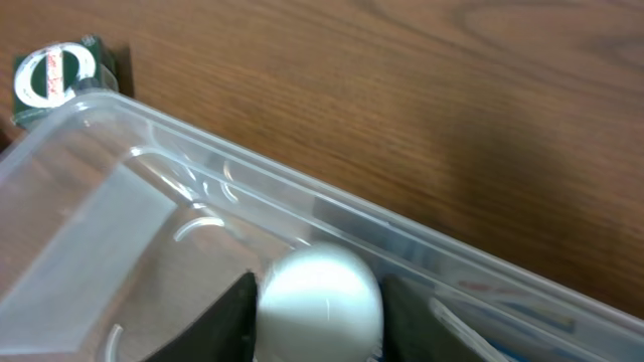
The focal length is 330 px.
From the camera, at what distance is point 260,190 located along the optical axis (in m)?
0.12

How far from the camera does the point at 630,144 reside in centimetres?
20.4

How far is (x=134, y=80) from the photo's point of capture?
0.26 meters

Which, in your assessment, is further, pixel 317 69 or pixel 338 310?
pixel 317 69

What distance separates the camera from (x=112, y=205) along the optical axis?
154mm

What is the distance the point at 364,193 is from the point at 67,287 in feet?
0.53

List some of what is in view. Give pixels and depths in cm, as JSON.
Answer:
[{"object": "white round-topped bottle", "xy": [320, 301], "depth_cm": 7.8}]

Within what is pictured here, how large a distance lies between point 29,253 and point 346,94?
0.640 ft

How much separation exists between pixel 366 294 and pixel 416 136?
160 millimetres

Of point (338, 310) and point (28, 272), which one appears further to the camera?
point (28, 272)

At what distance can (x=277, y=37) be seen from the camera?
263 millimetres

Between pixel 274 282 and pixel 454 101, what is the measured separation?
197mm

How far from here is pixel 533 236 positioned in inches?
7.32

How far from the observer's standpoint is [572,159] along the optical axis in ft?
0.67

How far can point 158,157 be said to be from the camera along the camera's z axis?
0.498 ft

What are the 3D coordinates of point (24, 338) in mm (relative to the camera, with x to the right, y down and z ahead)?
(-127, 69, 140)

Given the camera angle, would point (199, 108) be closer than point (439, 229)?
No

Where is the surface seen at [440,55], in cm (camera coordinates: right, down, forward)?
(9.1, -9.3, 24.3)
